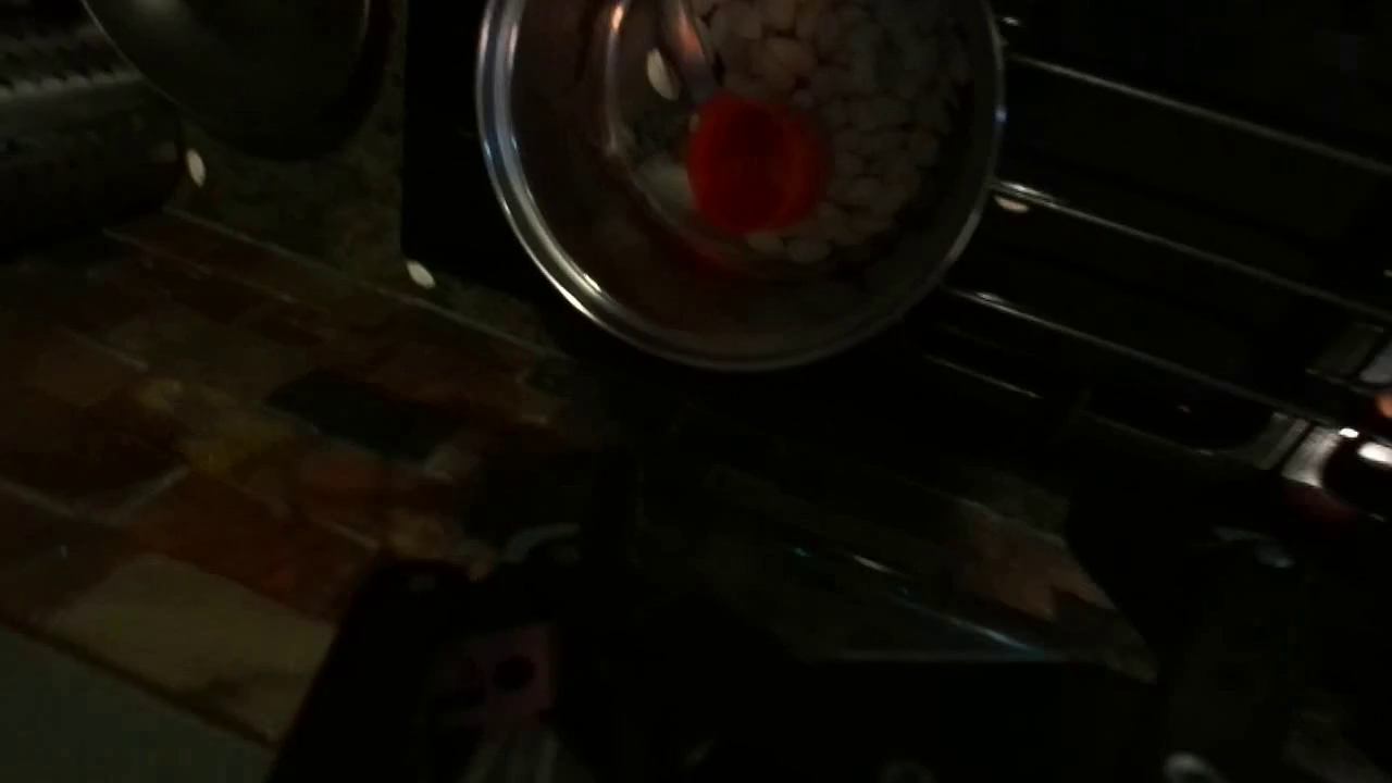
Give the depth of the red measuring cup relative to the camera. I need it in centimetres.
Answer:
32.5
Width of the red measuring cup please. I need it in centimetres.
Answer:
5.8
